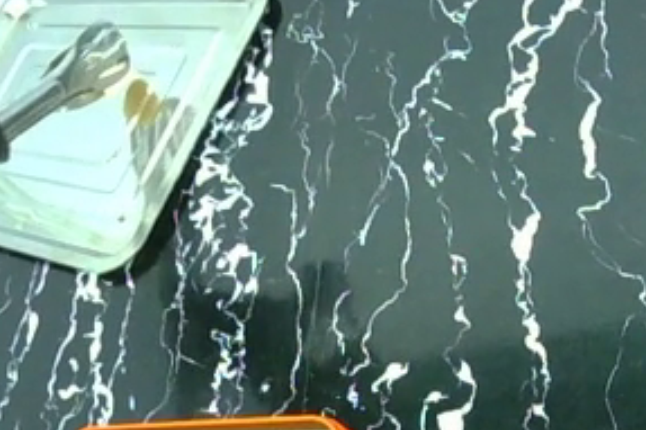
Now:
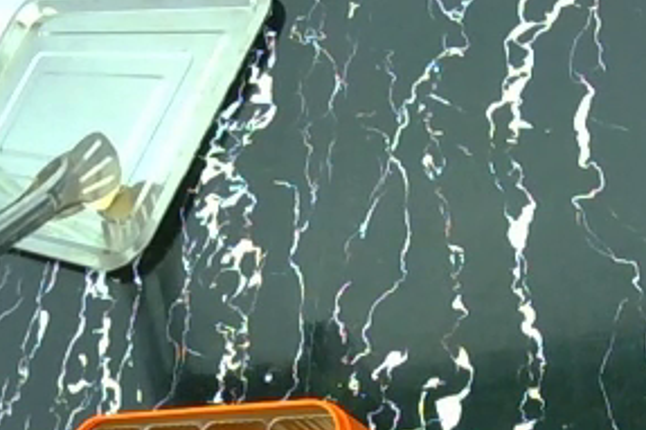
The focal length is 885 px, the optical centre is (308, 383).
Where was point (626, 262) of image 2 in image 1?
[633, 277]
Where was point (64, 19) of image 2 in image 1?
[53, 11]
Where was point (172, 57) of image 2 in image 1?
[165, 53]
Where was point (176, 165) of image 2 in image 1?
[170, 165]
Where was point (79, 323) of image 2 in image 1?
[70, 326]
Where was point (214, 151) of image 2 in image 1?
[209, 152]
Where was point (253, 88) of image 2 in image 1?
[249, 88]
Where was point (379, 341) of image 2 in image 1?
[379, 352]
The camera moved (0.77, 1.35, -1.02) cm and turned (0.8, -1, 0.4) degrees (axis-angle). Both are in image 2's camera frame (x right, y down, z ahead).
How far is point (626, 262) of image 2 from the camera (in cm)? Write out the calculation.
Match in image 1: (633, 277)
Lens distortion: small
Corrected for the turn = (633, 277) rotated by (-0.8, 1, -0.4) degrees = (649, 287)
Disparity in y = 287 - 262 = 25 px
Pixels from centre = 287 - 383 = -96 px
Depth = (focal length * move down - pixels from centre * move ahead) / disparity = (885 * 1.35 - (-96) * (-1.02)) / 25 = (1194.75 - 97.92) / 25 = 1096.83 / 25 = 43.9 cm
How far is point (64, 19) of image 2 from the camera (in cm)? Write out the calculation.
Match in image 1: (53, 11)
Lens distortion: small
Corrected for the turn = (53, 11) rotated by (-0.8, 1, -0.4) degrees = (69, 29)
Disparity in y = 29 - 19 = 10 px
Pixels from centre = 29 - 383 = -354 px
Depth = (focal length * move down - pixels from centre * move ahead) / disparity = (885 * 1.35 - (-354) * (-1.02)) / 10 = (1194.75 - 361.08) / 10 = 833.67 / 10 = 83.4 cm
